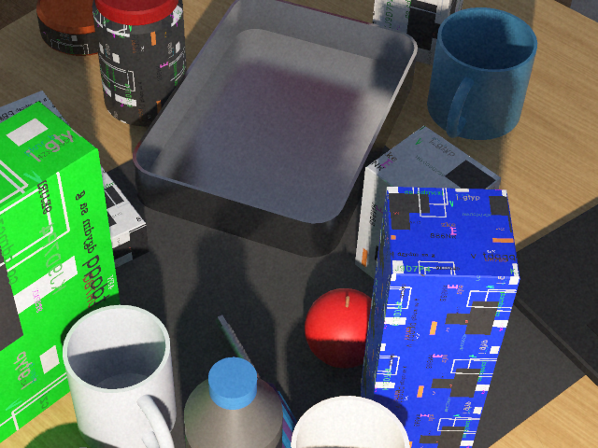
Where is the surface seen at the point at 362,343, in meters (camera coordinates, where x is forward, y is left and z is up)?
(0.835, -0.046, -0.087)

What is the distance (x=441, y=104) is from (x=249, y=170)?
185mm

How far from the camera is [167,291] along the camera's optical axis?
91.4cm

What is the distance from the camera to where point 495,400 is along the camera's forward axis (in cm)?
85.6

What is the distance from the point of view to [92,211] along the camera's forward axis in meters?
0.742

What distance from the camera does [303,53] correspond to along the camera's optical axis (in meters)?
1.105

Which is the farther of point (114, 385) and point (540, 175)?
point (540, 175)

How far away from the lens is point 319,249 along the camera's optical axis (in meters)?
0.935

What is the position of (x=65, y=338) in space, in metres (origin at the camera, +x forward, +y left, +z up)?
(0.778, 0.159, -0.078)

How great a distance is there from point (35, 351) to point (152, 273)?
160mm

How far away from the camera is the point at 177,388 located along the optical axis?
2.803 feet

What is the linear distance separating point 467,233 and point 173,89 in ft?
1.382

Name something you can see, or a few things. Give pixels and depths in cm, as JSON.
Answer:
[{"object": "box", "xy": [439, 309], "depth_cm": 67.4}, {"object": "can", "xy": [67, 26], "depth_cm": 107.3}]

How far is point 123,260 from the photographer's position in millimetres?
927

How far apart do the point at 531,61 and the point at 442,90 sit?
82 mm

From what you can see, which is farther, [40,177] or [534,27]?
[534,27]

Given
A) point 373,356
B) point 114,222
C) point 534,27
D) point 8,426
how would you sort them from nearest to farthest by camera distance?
1. point 373,356
2. point 8,426
3. point 114,222
4. point 534,27

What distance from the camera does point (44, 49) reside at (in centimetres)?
110.4
